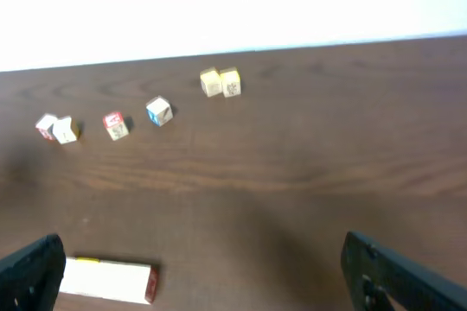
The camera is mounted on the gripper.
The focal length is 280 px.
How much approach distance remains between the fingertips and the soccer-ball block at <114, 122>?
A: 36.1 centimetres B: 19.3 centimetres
A
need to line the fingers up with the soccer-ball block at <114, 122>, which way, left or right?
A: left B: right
A
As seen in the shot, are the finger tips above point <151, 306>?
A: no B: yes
B
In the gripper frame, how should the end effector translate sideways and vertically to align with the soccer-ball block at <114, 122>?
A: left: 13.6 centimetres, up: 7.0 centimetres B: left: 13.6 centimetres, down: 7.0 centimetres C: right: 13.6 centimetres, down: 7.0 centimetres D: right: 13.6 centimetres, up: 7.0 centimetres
B
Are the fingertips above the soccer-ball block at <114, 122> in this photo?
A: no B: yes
A
